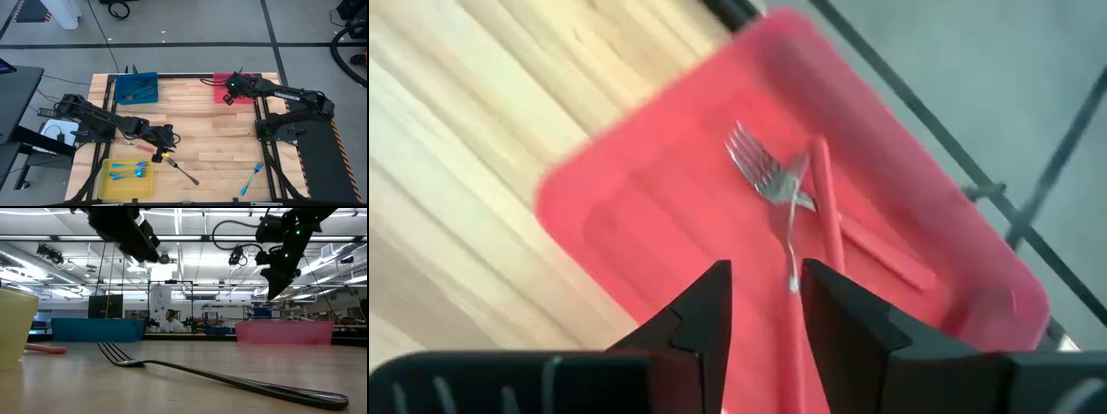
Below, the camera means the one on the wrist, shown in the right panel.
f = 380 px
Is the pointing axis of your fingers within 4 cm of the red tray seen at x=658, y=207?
No
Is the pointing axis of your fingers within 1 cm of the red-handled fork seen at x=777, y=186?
No
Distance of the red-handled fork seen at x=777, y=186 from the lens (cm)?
25.8
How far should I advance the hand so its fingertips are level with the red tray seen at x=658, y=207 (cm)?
12.7
